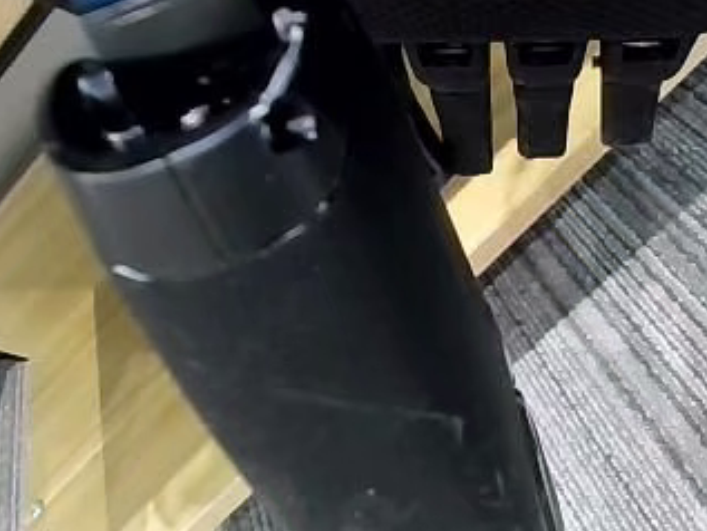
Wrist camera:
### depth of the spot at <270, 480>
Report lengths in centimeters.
about 6.9 centimeters

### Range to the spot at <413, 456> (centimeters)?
about 6.6 centimeters

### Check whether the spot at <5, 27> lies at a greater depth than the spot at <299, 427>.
yes

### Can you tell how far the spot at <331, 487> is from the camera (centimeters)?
about 6.8 centimeters

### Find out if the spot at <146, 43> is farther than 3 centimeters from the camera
yes

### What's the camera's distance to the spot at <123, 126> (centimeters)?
about 5.7 centimeters

